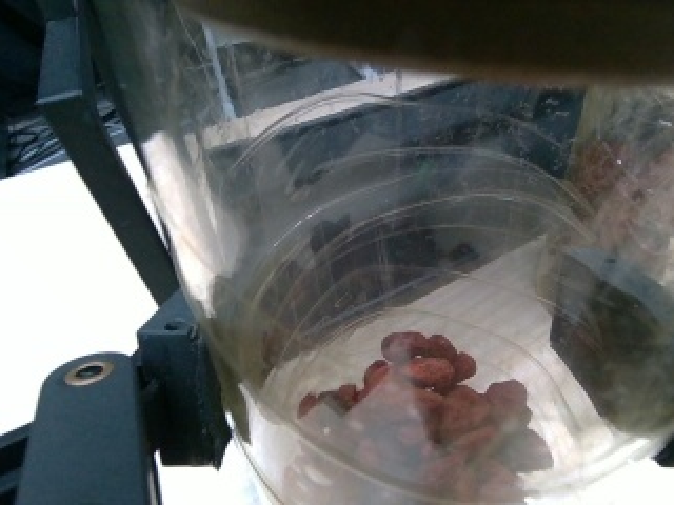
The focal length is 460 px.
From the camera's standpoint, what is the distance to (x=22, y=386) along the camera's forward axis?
0.226m

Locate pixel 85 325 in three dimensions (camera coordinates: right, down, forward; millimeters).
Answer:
(-131, 38, 250)

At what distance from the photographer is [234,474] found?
17.7cm

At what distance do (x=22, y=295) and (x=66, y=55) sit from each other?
190 mm

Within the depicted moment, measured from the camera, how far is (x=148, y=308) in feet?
0.832

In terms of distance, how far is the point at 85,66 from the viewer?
13.1 cm

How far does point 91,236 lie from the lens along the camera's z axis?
0.310 metres

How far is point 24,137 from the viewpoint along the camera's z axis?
6.891 ft

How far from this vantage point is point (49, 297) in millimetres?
269

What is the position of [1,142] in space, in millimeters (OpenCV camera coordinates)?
(-1247, -413, 1813)

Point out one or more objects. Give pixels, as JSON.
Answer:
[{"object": "jar", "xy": [437, 316]}]

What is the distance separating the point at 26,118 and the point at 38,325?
2.272m

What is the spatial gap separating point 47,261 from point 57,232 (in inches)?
1.17

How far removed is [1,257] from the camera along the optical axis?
0.993 feet
